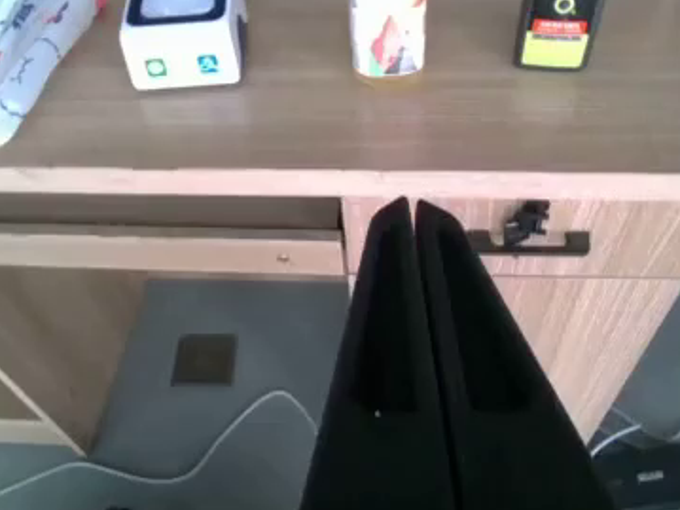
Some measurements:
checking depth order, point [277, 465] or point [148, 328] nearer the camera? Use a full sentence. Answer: For point [277, 465] versus point [148, 328], closer to the camera is point [277, 465].
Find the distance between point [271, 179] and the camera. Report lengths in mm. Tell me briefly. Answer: The camera depth at point [271, 179] is 494 millimeters.
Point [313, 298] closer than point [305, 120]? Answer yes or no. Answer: No
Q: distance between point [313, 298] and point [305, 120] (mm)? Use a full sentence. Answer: The vector from point [313, 298] to point [305, 120] has a length of 682 millimeters.
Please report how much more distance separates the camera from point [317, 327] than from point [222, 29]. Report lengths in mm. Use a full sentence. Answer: The offset in depth of point [317, 327] relative to point [222, 29] is 622 millimeters.
